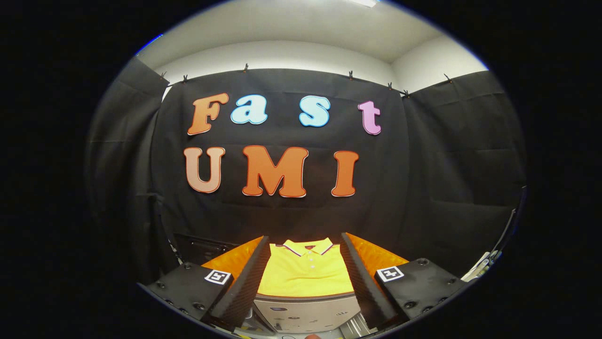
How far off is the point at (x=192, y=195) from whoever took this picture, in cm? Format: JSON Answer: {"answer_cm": 80.5}
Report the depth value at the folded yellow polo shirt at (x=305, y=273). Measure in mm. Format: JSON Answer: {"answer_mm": 349}
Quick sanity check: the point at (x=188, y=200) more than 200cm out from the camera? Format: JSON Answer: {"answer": false}
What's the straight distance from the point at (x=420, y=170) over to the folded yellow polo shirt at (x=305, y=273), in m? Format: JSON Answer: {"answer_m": 1.256}
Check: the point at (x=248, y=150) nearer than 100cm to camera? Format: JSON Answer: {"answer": true}
